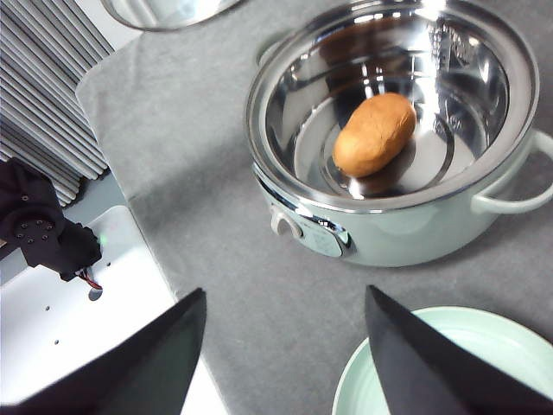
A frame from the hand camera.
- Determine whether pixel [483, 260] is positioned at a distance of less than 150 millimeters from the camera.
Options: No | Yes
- No
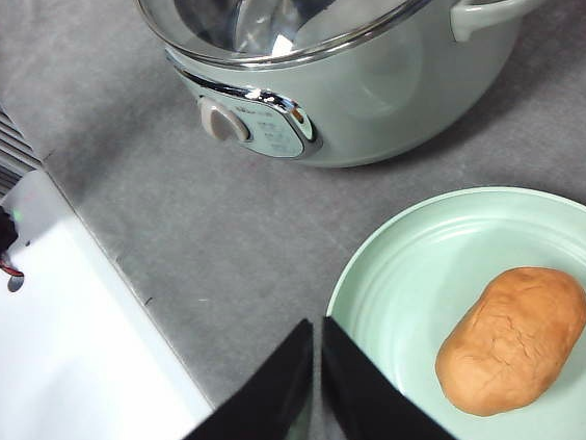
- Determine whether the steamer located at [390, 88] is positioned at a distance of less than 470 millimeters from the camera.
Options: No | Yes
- Yes
